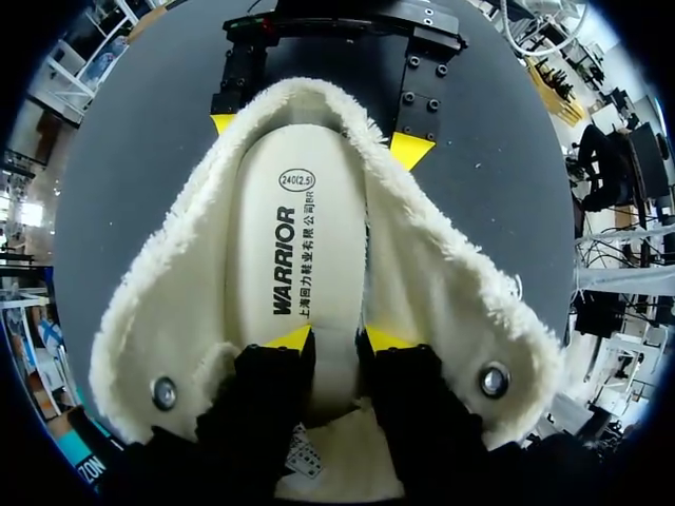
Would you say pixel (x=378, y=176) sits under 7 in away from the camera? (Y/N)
Y

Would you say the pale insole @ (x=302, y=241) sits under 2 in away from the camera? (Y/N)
N

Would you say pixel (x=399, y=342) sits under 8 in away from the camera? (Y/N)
Y

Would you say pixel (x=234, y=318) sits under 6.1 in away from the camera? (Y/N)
Y

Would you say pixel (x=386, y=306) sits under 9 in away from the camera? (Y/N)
Y

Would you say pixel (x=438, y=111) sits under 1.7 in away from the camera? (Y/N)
N

